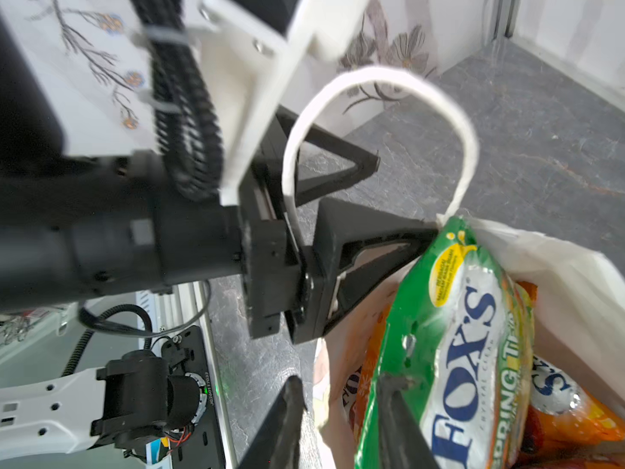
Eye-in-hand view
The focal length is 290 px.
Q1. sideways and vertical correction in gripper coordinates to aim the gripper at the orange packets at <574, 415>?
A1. 6.1 in to the right / 4.0 in down

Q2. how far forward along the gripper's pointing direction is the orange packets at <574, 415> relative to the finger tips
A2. 2.1 in

